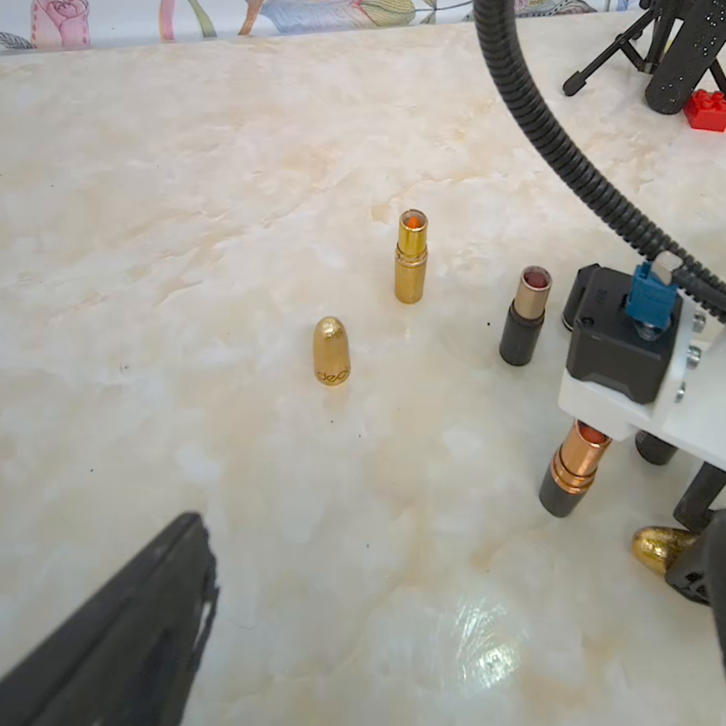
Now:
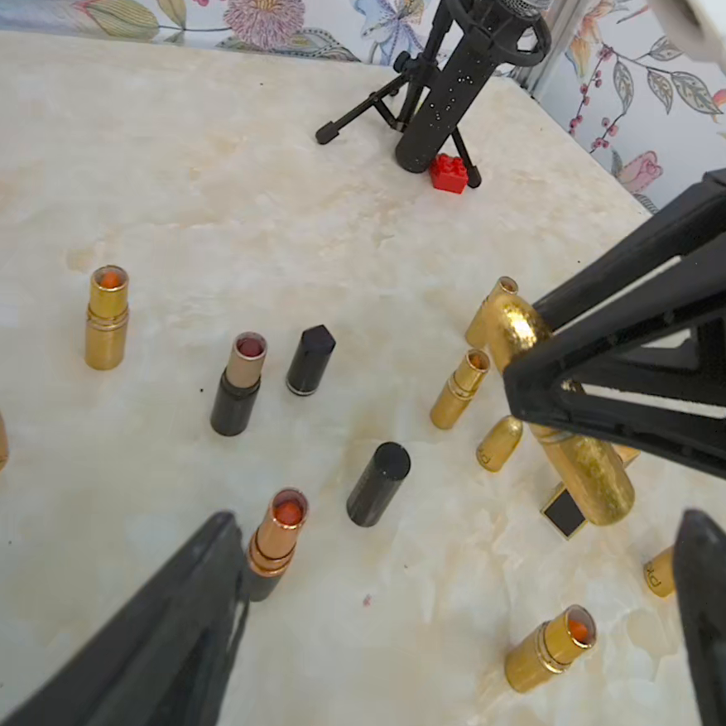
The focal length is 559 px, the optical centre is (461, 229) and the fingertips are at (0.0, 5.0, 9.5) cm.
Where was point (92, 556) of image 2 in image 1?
[420, 456]
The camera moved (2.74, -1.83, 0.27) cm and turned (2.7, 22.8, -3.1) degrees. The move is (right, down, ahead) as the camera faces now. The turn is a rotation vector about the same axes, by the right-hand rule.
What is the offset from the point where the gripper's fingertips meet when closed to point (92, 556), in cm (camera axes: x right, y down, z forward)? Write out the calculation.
Same point in image 1: (420, 456)
Lens distortion: small
Corrected for the turn = (420, 456) rotated by (-2.7, -22.8, 3.1) degrees = (157, 509)
Shift in x = 157 − 92 = 65 px
Pixels from centre = 157 − 461 = -304 px
Depth = (focal length × move right − pixels from centre × move ahead) / shift = (559 × 2.74 − (-304) × 0.27) / 65 = (1531.66 − (-82.08)) / 65 = 1613.74 / 65 = 24.8 cm
Right of the camera ≈ -16.4 cm
Down from the camera ≈ 13.7 cm
From the fingertips = (right, down, depth) − fingertips = (-16.4, 13.7, 24.8) − (0.0, 5.0, 9.5) = (-16.4, 8.7, 15.3) cm
Between the fingers? no
